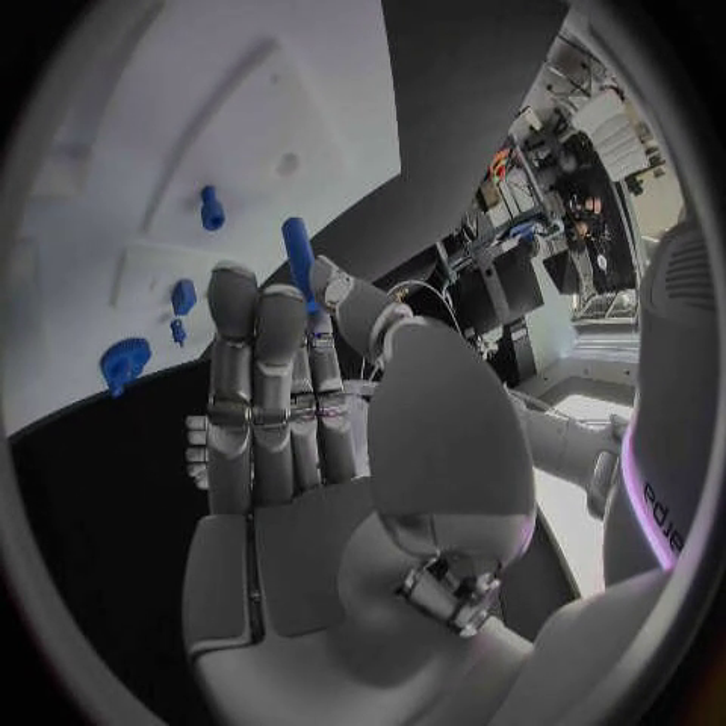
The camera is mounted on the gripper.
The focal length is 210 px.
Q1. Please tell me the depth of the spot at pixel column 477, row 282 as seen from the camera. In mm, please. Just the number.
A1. 1042

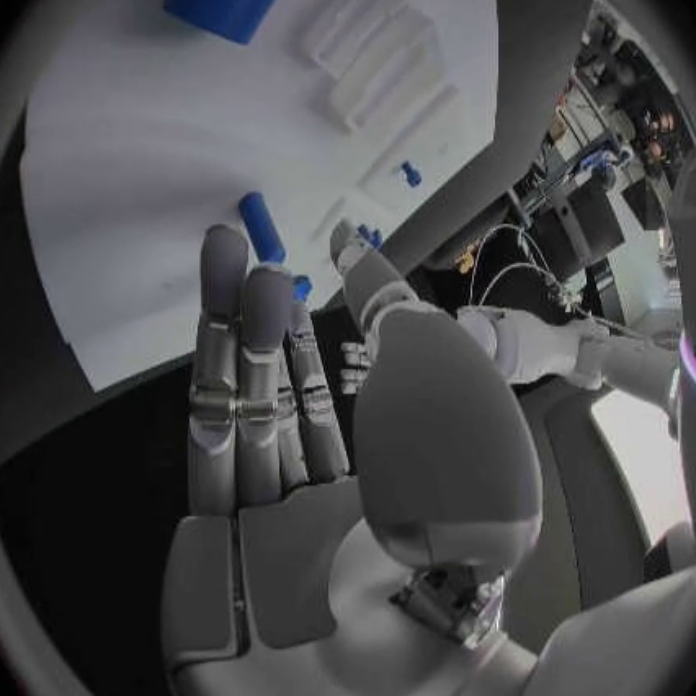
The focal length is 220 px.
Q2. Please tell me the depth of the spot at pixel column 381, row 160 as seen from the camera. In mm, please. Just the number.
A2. 165

